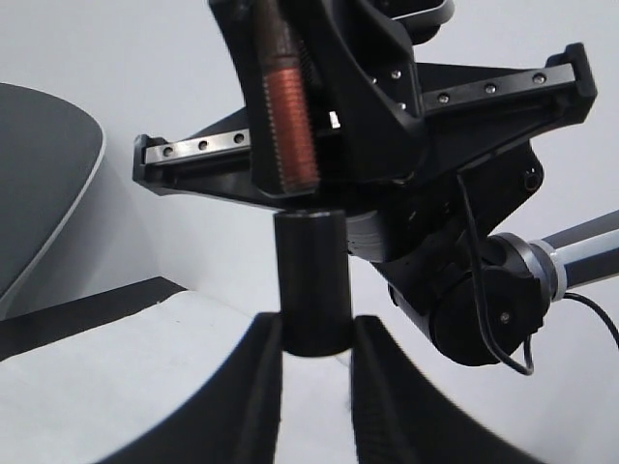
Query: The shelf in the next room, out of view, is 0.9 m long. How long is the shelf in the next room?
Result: The shelf in the next room is 0.9 m long.
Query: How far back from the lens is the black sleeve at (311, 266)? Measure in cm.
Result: ~11.0cm
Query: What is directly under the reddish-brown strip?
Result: A short black cylinder
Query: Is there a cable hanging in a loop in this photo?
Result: Yes, a dark cable hangs in a loop on the right side.
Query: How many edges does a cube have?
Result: Twelve edges
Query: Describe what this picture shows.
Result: A black mechanical assembly that looks like part of a robot arm is seen up close against a pale background, with blurry dark gripper fingers at the bottom.
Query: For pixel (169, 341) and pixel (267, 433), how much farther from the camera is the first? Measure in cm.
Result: ~57.4cm
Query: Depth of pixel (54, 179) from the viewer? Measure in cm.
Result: ~71.3cm
